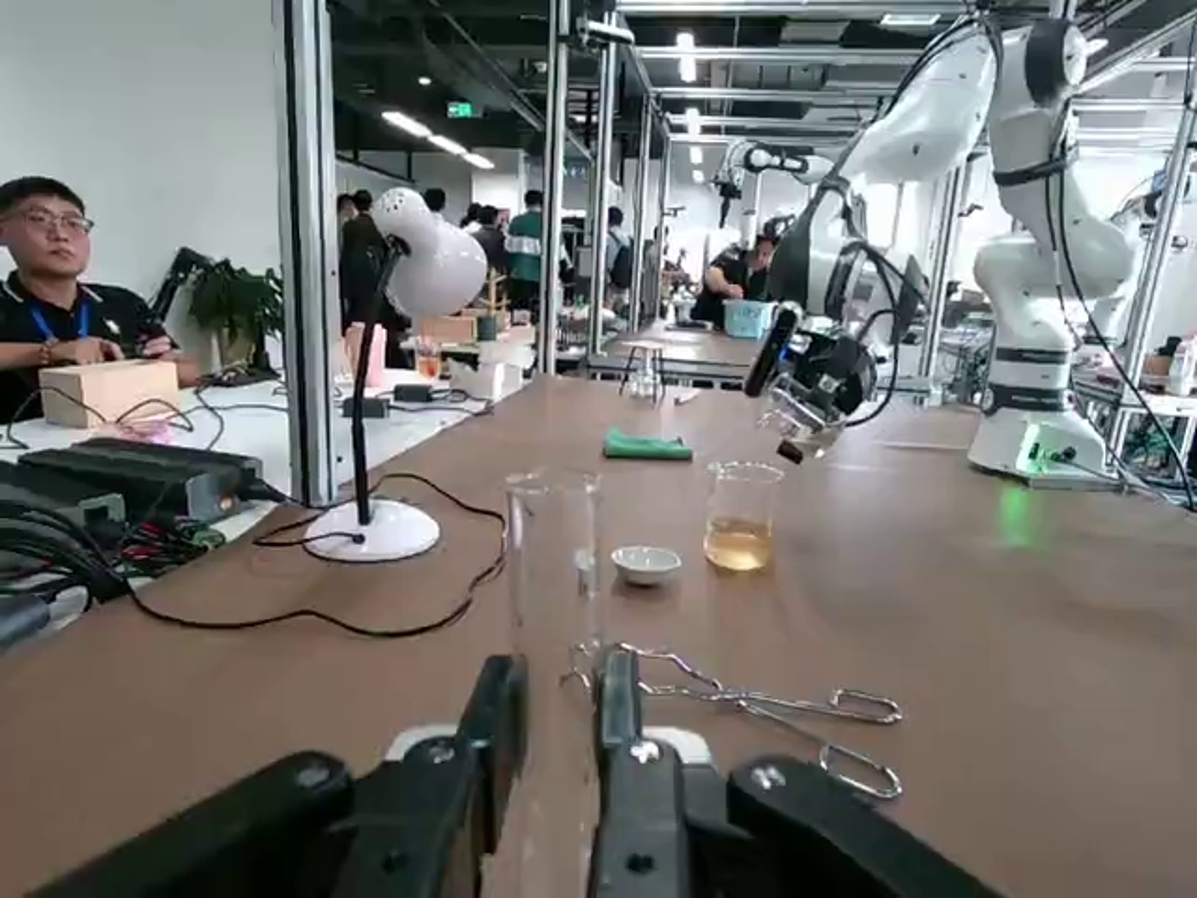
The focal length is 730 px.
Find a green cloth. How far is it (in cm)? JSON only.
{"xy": [618, 448], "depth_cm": 119.7}
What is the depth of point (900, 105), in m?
0.838
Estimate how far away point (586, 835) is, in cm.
14.6
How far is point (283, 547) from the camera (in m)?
0.744
